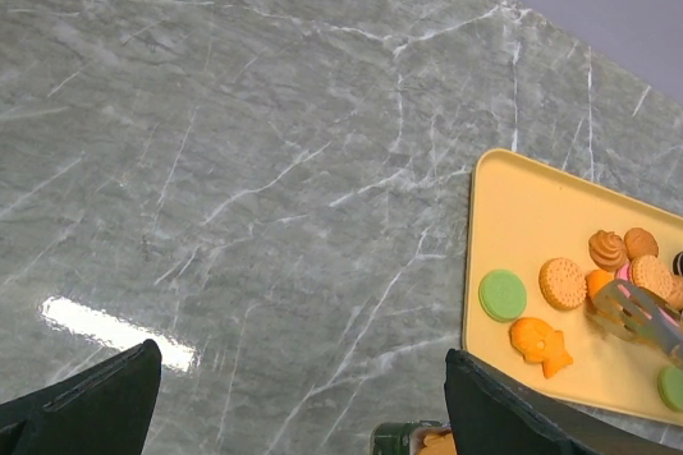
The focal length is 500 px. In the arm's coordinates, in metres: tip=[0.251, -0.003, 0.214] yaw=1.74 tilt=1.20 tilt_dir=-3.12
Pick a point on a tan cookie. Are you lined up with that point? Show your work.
Tan cookie: at (562, 281)
Where the gripper would land if lowered straight down: (205, 407)
Offset right in the picture ≈ 0.305 m
Offset up in the picture ≈ 0.120 m
Picture right, in the arm's axes = (cos(yaw), sin(yaw)) = (cos(1.74), sin(1.74)) = (-0.168, 0.986)
Picture up, in the arm's axes = (-sin(yaw), cos(yaw)) = (-0.986, -0.168)
Move = offset right × picture right + offset up × picture up = 0.305 × (-0.168, 0.986) + 0.120 × (-0.986, -0.168) = (-0.170, 0.281) m
Target = tip + move = (0.251, -0.003) + (-0.170, 0.281) = (0.081, 0.278) m
Length of the move = √((-0.170)² + 0.281²) = 0.328 m
Lined up (within 0.02 m)? 0.328 ≥ 0.02, so no
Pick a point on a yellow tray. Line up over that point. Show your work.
Yellow tray: at (533, 212)
Where the gripper would land if lowered straight down: (205, 407)
Offset right in the picture ≈ 0.291 m
Offset up in the picture ≈ 0.192 m
Picture right, in the arm's axes = (cos(yaw), sin(yaw)) = (cos(1.74), sin(1.74)) = (-0.168, 0.986)
Picture up, in the arm's axes = (-sin(yaw), cos(yaw)) = (-0.986, -0.168)
Move = offset right × picture right + offset up × picture up = 0.291 × (-0.168, 0.986) + 0.192 × (-0.986, -0.168) = (-0.238, 0.255) m
Target = tip + move = (0.251, -0.003) + (-0.238, 0.255) = (0.013, 0.252) m
Length of the move = √((-0.238)² + 0.255²) = 0.349 m
Lined up to begin with (within 0.02 m)? 0.349 ≥ 0.02, so no
